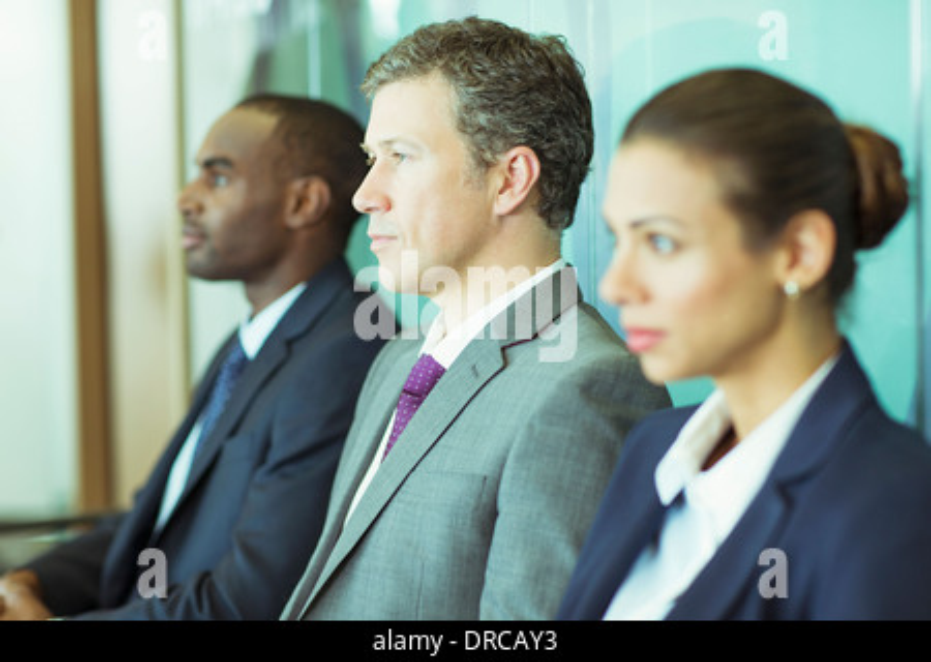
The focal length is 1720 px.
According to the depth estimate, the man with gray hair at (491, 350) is 4.9 ft from the camera.
